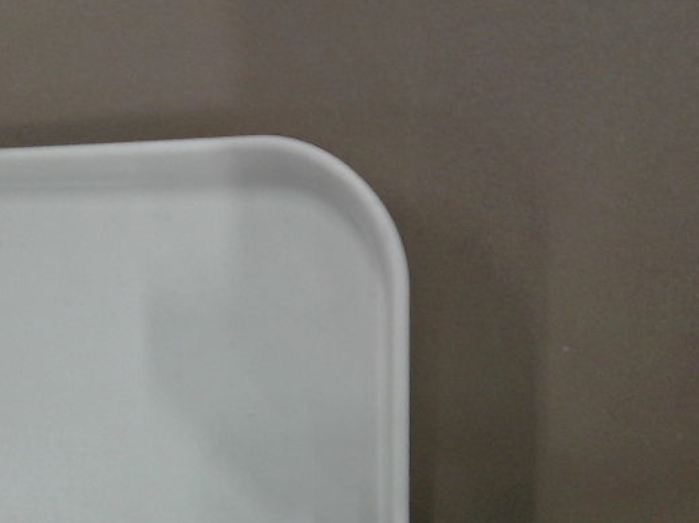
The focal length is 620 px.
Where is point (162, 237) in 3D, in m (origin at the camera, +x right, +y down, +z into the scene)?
(-0.052, -0.007, 0.174)

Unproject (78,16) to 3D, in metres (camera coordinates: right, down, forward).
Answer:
(-0.079, -0.072, 0.180)

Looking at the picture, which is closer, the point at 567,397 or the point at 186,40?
the point at 567,397

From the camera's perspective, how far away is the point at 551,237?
146mm

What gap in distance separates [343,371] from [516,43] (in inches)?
3.55

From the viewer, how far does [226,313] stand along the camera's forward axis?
169mm

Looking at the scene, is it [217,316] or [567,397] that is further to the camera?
[217,316]

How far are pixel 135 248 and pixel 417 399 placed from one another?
0.292ft

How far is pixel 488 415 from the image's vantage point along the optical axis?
0.507ft

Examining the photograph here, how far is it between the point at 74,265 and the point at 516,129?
129 mm

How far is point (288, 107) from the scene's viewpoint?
163 millimetres

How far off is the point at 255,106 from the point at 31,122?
0.076 metres

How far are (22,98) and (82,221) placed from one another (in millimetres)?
45

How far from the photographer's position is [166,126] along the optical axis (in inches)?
6.88

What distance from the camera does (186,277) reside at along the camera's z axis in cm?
17.2

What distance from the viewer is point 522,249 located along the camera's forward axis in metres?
0.148

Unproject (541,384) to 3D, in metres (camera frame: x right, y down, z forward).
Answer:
(0.046, 0.030, 0.150)

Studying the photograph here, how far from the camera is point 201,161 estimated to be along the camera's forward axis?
0.166 m

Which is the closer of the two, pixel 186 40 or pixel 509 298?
pixel 509 298

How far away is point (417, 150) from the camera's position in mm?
153

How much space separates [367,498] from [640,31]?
0.419 feet
